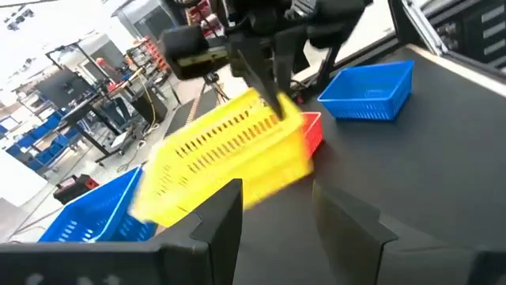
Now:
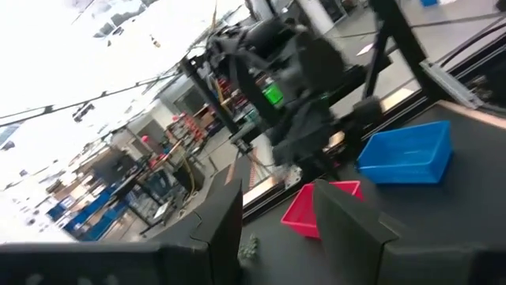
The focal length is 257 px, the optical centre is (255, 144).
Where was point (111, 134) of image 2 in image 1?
[58, 51]
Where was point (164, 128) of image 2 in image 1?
[123, 52]
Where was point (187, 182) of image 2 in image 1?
[148, 113]
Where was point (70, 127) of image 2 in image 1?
[5, 35]
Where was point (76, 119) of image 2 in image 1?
[10, 27]
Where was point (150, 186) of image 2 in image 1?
[107, 114]
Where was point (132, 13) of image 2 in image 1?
out of view
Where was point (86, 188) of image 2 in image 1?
[31, 110]
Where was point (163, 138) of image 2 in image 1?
[121, 64]
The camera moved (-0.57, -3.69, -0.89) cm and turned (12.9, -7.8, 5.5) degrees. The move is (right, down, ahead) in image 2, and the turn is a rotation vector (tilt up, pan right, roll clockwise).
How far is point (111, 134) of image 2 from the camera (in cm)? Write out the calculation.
Same point in image 1: (58, 51)
Lens distortion: small
With the camera's turn undone = (58, 51) rotated by (-12.9, 7.8, -5.5) degrees = (111, 133)
Disparity in y = 133 − 134 = -1 px, too small to triangulate
Estimated depth ≈ 465.7 cm
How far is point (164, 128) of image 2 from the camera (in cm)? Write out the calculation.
Same point in image 1: (123, 52)
Lens distortion: small
With the camera's turn undone = (123, 52) rotated by (-12.9, 7.8, -5.5) degrees = (165, 127)
Disparity in x = 165 − 164 = 1 px, too small to triangulate
Estimated depth ≈ 496.2 cm
